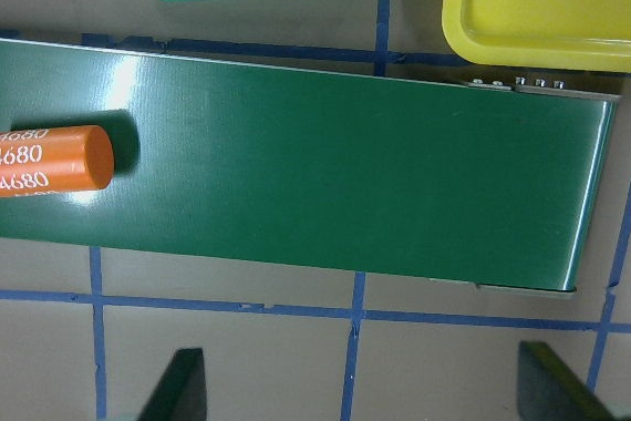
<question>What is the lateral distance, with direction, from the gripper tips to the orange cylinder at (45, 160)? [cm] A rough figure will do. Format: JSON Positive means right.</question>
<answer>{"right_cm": -20}</answer>
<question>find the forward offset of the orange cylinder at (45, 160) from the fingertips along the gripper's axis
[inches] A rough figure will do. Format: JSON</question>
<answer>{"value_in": 8}</answer>
